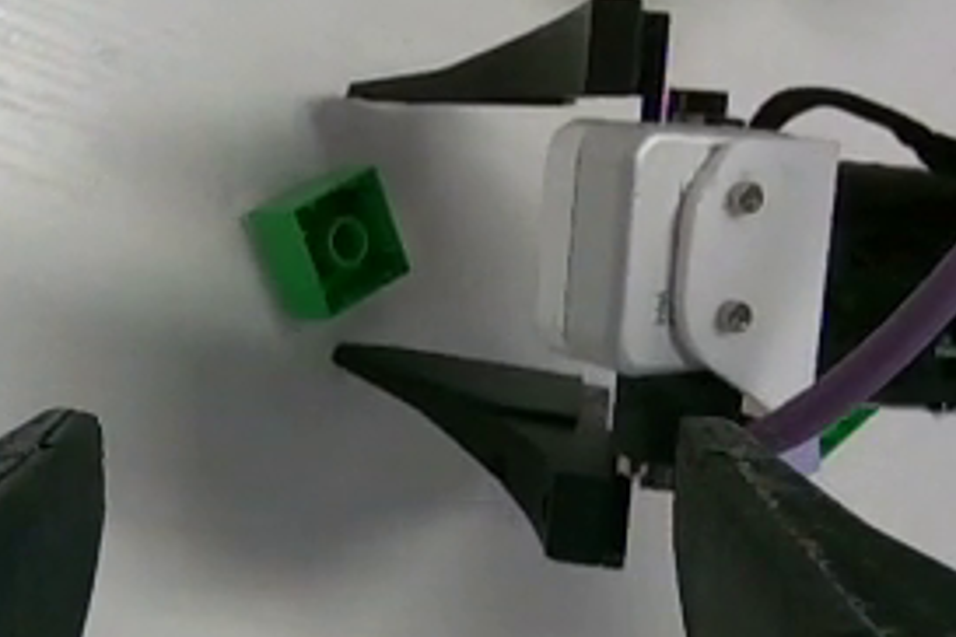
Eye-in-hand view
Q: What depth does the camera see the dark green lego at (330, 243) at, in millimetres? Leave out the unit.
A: 365
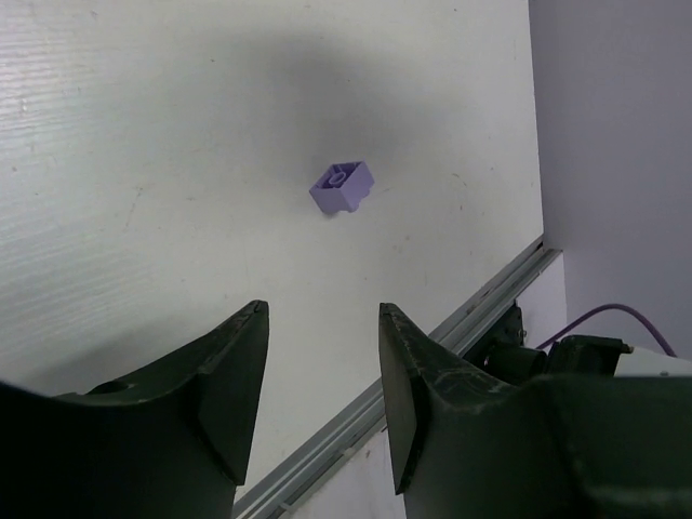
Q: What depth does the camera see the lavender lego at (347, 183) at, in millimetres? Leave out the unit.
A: 284
